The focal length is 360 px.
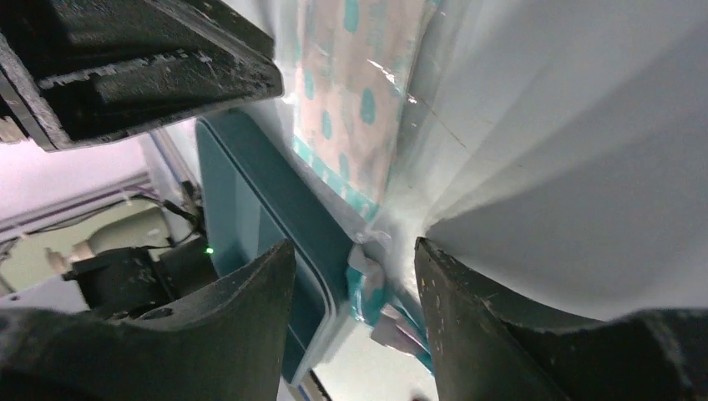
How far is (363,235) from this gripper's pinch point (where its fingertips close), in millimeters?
32

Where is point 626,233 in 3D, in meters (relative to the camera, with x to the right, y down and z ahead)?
(0.066, 0.008, 0.087)

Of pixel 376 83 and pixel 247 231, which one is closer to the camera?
pixel 376 83

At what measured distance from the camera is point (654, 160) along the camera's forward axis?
0.077 metres

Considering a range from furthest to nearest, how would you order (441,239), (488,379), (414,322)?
(414,322), (441,239), (488,379)

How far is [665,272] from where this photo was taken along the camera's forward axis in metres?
0.084

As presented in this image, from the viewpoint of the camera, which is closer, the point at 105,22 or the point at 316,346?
the point at 105,22

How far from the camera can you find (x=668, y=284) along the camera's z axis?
84 millimetres

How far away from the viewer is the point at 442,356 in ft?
0.337

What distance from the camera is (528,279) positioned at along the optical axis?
11.5cm

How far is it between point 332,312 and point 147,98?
12.7cm

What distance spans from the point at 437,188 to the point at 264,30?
0.393 ft

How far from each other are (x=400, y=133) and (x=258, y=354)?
0.088 meters

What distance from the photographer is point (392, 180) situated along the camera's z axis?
5.77 inches

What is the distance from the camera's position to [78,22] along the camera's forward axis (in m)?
0.116

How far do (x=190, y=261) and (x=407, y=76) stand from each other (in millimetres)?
364

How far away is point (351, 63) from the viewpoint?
13.7cm

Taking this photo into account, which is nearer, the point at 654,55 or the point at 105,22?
the point at 654,55

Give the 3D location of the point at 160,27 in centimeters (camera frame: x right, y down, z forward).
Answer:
(-6.9, -6.1, 12.5)

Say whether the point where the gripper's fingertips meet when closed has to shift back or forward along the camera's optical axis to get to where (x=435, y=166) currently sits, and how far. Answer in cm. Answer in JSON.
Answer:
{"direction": "back", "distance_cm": 2.3}

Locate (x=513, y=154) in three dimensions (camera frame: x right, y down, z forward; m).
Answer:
(0.045, -0.014, 0.102)

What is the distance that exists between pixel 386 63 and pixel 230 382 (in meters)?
0.105

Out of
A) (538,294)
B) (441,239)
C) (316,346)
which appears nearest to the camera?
(538,294)

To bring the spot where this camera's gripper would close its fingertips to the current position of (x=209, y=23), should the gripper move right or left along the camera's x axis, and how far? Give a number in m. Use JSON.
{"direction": "left", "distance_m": 0.052}

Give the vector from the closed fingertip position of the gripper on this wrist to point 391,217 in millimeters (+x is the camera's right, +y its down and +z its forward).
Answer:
(16, -10, 9)

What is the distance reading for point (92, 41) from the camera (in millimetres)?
120

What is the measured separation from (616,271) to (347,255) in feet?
0.394
